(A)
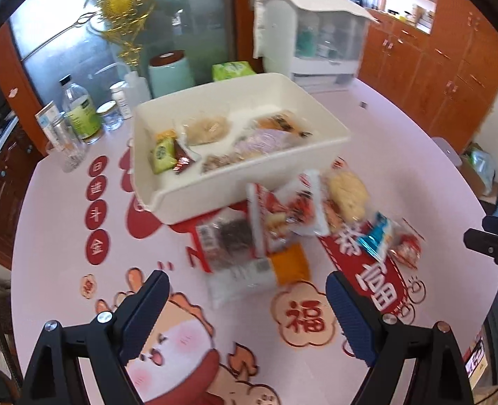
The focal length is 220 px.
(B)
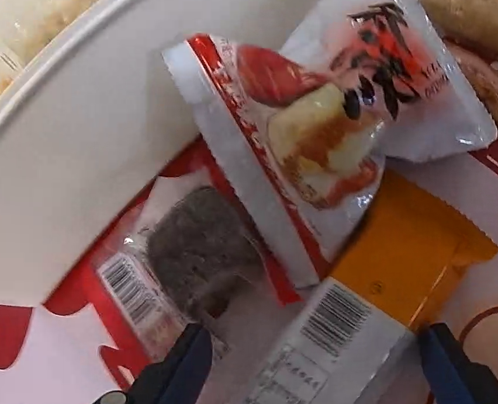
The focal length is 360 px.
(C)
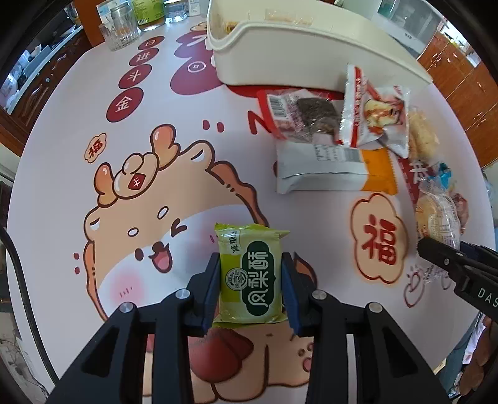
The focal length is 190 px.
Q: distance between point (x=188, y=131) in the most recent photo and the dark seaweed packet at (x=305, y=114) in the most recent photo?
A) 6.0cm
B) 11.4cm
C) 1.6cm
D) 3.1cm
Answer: B) 11.4cm
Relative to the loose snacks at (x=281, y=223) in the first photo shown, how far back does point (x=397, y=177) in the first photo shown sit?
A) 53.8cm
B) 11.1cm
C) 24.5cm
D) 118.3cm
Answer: B) 11.1cm
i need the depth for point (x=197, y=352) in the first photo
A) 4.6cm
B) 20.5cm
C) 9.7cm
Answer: B) 20.5cm
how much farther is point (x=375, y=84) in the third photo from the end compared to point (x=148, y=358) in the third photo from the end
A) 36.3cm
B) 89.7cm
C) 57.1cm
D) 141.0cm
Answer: D) 141.0cm
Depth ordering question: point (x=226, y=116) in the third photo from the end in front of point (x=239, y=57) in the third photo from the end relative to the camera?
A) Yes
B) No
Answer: A) Yes
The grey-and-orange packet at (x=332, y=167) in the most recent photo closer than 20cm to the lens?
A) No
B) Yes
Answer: B) Yes
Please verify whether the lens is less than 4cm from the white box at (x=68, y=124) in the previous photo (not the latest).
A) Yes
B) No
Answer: B) No
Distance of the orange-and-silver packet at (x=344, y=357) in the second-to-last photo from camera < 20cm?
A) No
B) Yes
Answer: B) Yes
